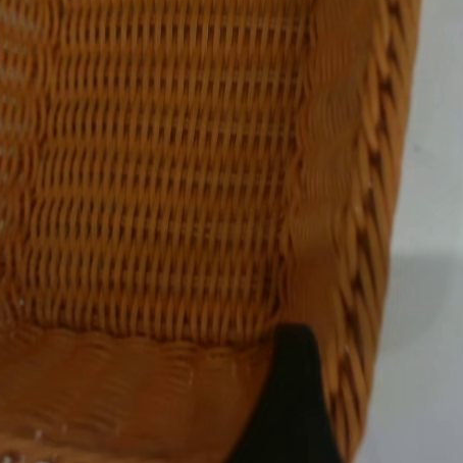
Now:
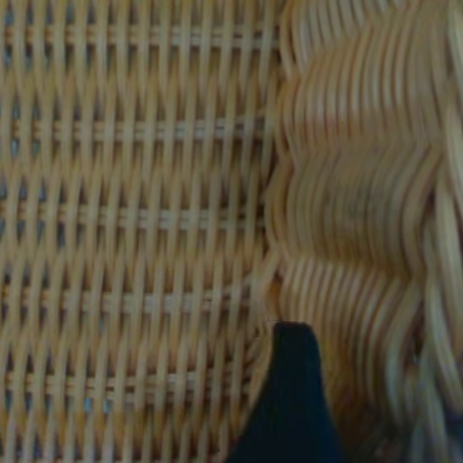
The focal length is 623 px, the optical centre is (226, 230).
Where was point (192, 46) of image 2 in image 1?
[258, 28]
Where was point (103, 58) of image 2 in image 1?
[208, 33]
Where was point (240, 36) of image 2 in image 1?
[285, 24]
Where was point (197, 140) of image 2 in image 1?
[257, 80]
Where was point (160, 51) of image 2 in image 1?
[240, 30]
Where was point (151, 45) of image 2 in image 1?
[235, 27]
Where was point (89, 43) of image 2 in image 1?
[200, 25]
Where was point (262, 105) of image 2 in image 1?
[296, 62]
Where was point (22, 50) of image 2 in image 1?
[163, 27]
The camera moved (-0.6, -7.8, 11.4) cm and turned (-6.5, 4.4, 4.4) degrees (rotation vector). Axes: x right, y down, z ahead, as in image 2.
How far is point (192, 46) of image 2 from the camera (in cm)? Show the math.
Match in image 1: (258, 28)
Lens distortion: small
Without the rotation = (258, 28) rotated by (6.5, -4.4, -4.4) degrees = (191, -54)
Parallax in y = -54 - 46 = -100 px
Pixels from centre = -54 - 230 = -284 px
Depth = (focal length * move down - pixels from centre * move ahead) / parallax = (623 * (-7.8) - (-284) * 11.4) / (-100) = (-4859.4 - (-3237.6)) / (-100) = -1621.8 / (-100) = 16.2 cm
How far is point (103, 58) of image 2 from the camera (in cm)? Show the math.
Match in image 1: (208, 33)
Lens distortion: small
Without the rotation = (208, 33) rotated by (6.5, -4.4, -4.4) degrees = (139, -46)
Parallax in y = -46 - 58 = -104 px
Pixels from centre = -46 - 230 = -276 px
Depth = (focal length * move down - pixels from centre * move ahead) / parallax = (623 * (-7.8) - (-276) * 11.4) / (-104) = (-4859.4 - (-3146.4)) / (-104) = -1713 / (-104) = 16.5 cm
